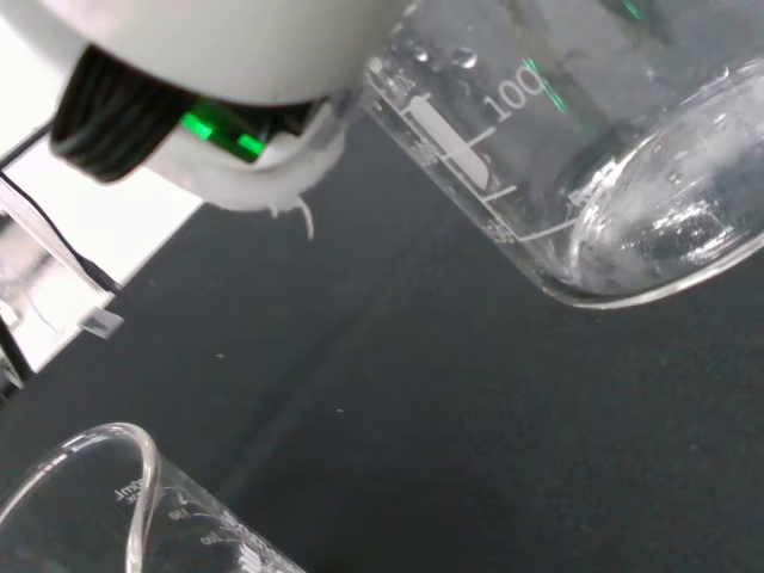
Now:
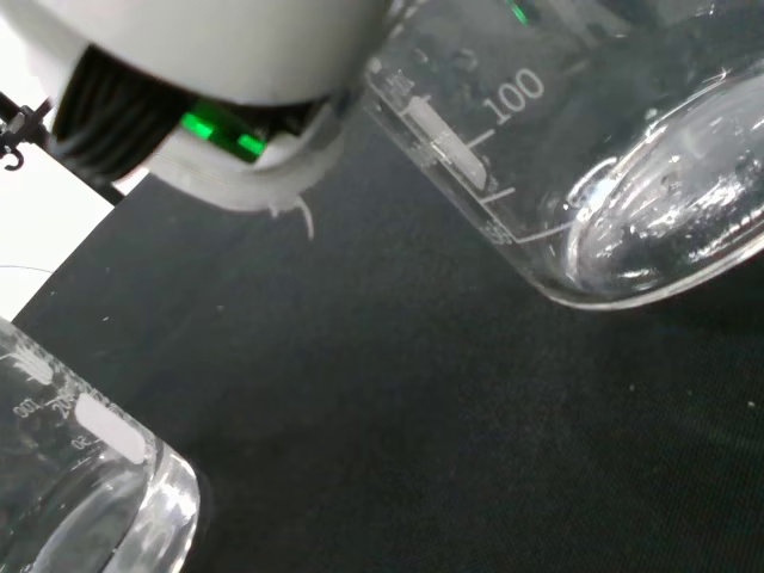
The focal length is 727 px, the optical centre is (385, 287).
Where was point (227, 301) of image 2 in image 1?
[345, 404]
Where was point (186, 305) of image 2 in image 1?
[303, 385]
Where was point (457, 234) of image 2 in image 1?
[568, 450]
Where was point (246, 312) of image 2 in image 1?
[365, 430]
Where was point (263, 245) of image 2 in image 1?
[377, 349]
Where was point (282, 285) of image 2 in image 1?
[399, 416]
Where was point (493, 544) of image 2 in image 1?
out of view
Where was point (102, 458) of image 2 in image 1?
out of view
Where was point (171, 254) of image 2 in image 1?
[281, 305]
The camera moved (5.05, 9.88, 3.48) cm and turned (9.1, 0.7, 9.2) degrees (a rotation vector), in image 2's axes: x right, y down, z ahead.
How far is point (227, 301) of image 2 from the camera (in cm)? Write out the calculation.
Match in image 1: (345, 404)
Lens distortion: small
Corrected for the turn = (345, 404) rotated by (-9.1, -0.7, -9.2) degrees = (364, 532)
Shift in y = 532 - 301 = 231 px
Pixels from centre = 532 - 287 = 245 px
Depth = (focal length × move down - pixels from centre × move ahead) / shift = (727 × 9.88 - 245 × 3.48) / 231 = (7182.76 - 852.6) / 231 = 6330.16 / 231 = 27.4 cm
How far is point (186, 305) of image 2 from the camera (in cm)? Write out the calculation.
Match in image 1: (303, 385)
Lens distortion: small
Corrected for the turn = (303, 385) rotated by (-9.1, -0.7, -9.2) degrees = (318, 519)
Shift in y = 519 - 305 = 214 px
Pixels from centre = 519 - 287 = 232 px
Depth = (focal length × move down - pixels from centre × move ahead) / shift = (727 × 9.88 - 232 × 3.48) / 214 = (7182.76 - 807.36) / 214 = 6375.4 / 214 = 29.8 cm
